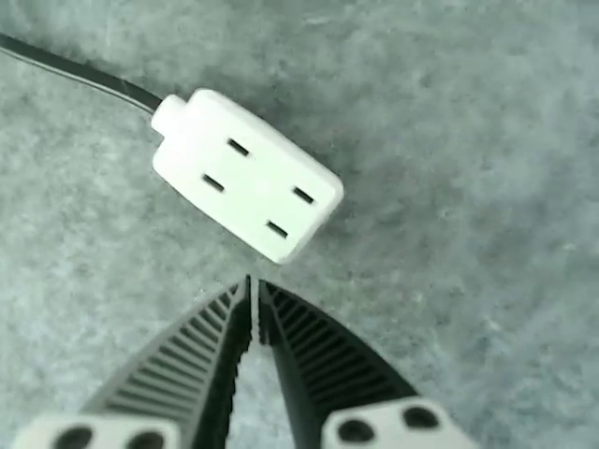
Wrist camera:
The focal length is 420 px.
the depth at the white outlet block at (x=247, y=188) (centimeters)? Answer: 11.1 cm.
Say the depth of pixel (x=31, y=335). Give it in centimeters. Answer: 14.1 cm.
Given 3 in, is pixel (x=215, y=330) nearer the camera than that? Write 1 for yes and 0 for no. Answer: 0
